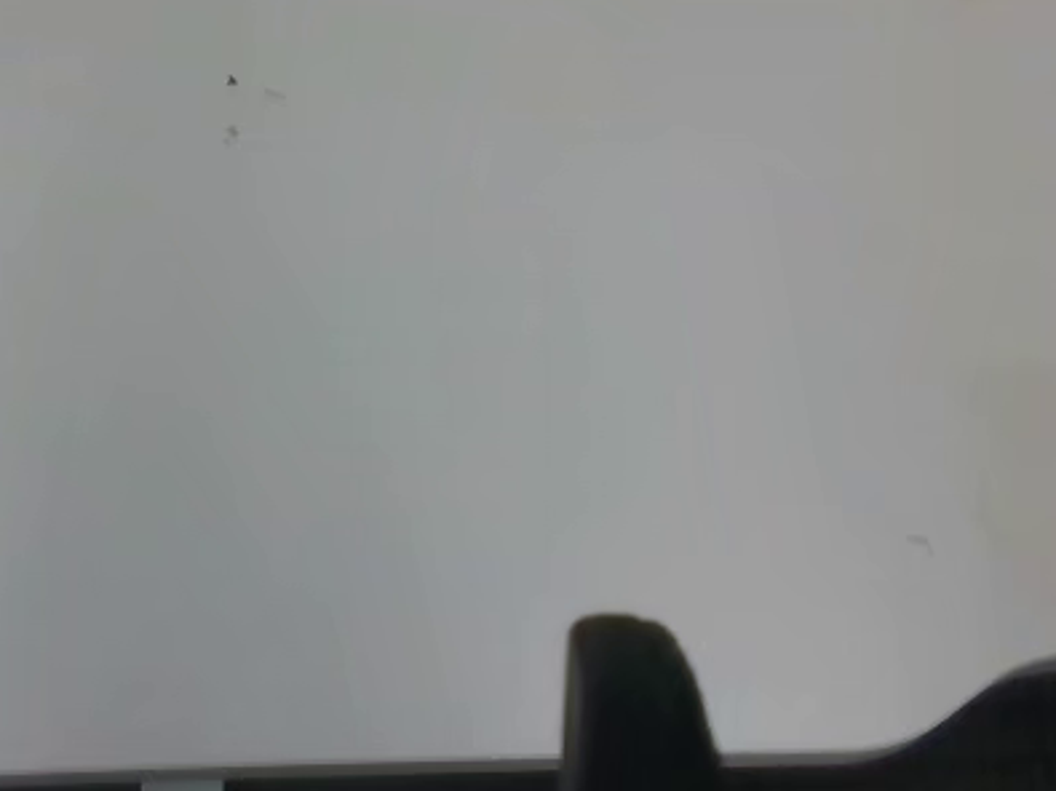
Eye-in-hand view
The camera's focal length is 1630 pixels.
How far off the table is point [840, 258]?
0mm
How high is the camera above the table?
465mm
